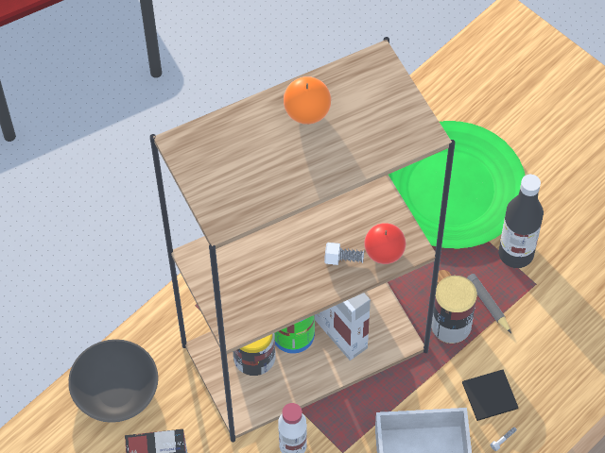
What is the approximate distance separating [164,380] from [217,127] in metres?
0.659

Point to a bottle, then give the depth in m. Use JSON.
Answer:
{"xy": [292, 429], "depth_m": 2.705}

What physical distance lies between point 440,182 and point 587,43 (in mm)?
1359

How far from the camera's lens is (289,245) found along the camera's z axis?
260.8 cm

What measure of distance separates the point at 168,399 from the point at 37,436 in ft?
0.709

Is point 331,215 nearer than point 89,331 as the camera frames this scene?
Yes

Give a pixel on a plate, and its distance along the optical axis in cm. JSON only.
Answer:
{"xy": [471, 188], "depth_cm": 302.9}

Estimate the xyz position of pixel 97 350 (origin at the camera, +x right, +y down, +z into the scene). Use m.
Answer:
(-0.330, 0.200, 2.850)

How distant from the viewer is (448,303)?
278.9cm

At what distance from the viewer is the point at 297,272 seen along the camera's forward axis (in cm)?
258.6

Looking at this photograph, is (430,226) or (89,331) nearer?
(430,226)

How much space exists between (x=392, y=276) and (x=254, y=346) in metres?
0.299

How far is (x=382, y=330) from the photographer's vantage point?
2889mm

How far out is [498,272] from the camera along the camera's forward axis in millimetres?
2954

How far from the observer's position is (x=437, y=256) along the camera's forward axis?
2.590m

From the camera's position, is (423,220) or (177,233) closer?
(423,220)

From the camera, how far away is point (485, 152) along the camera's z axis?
10.028 ft

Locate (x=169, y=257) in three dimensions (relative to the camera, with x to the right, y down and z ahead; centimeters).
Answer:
(-19.6, 4.5, 261.4)

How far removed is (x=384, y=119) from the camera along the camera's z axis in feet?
7.677
